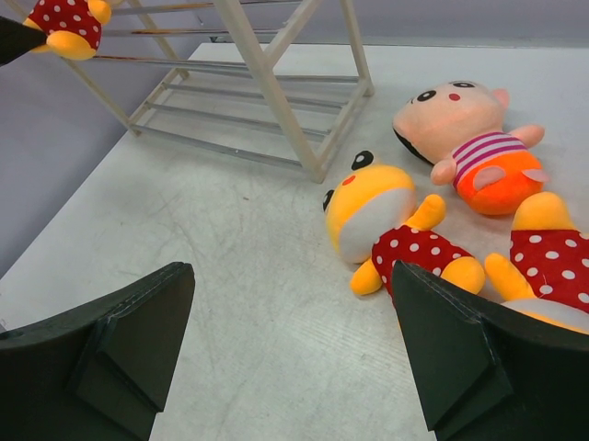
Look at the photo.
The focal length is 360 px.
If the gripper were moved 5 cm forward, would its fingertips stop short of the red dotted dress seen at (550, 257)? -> Yes.
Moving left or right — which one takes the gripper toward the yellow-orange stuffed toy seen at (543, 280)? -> Right.
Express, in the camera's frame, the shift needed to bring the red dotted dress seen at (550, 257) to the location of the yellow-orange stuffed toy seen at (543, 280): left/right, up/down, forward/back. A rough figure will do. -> 1 cm left, 2 cm down, 1 cm back.
